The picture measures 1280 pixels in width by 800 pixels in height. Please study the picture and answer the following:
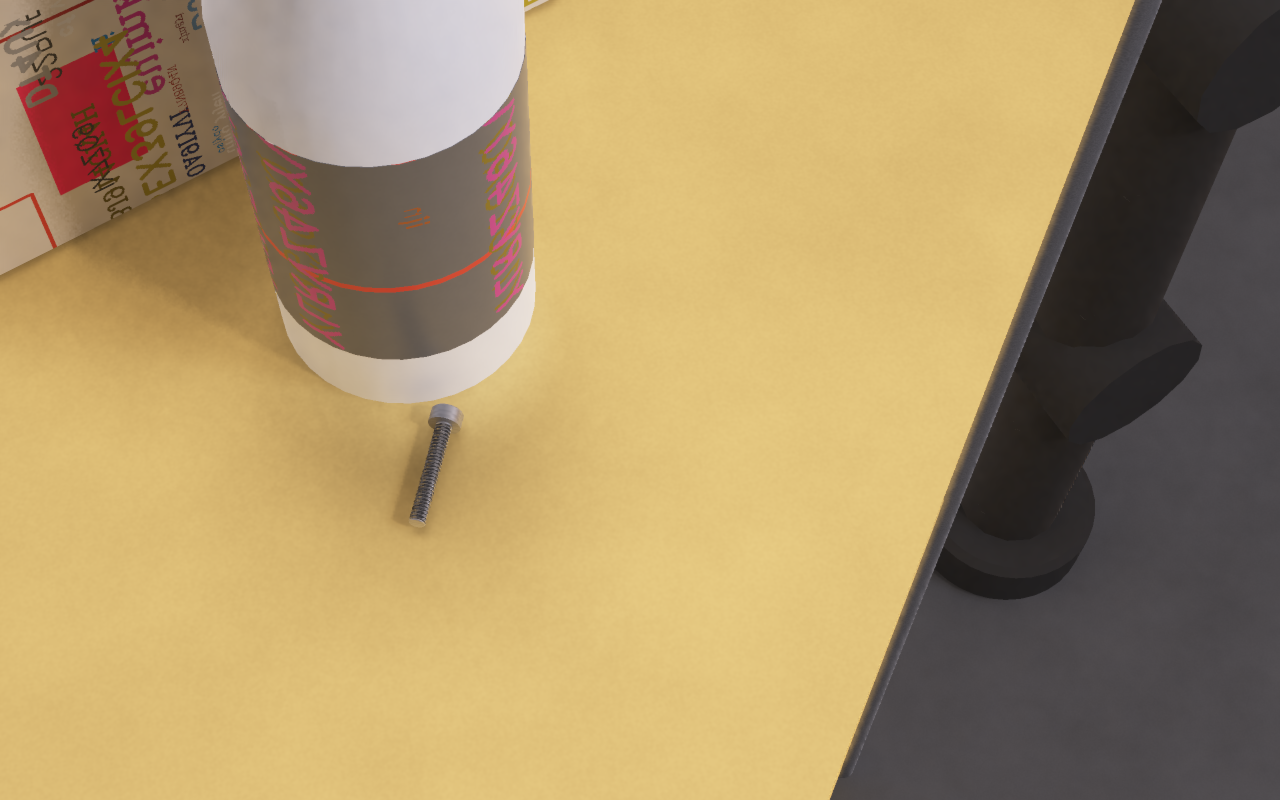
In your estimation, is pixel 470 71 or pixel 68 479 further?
pixel 68 479

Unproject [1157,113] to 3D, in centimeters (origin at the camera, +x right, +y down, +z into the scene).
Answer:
(17.5, -9.7, 62.4)

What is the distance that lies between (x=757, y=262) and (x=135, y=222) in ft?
0.376

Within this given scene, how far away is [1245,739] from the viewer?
91.4 centimetres

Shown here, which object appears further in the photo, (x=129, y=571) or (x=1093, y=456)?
(x=1093, y=456)

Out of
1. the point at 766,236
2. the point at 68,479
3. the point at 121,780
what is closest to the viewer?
the point at 121,780

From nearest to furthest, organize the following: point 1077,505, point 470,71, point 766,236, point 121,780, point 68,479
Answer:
point 470,71, point 121,780, point 68,479, point 766,236, point 1077,505

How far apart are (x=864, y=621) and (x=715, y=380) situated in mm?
51

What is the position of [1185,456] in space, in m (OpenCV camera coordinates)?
(0.294, 0.030, 0.992)

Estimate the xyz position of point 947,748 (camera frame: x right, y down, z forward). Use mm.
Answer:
(151, 172, 907)

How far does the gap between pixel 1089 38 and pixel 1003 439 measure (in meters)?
0.504

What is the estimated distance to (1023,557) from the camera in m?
0.921

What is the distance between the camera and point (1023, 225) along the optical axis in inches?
13.53

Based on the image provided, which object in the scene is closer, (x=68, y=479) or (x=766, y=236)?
(x=68, y=479)

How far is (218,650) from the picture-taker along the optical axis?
298mm

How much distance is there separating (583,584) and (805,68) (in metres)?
0.118

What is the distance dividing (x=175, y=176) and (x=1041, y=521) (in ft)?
2.120

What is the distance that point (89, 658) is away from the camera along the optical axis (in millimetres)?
297

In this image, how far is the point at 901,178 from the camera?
1.143 ft

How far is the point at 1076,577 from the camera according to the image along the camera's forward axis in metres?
0.955

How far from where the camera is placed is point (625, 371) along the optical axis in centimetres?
32.6

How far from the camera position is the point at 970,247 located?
341mm

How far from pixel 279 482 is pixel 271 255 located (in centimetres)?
4.0
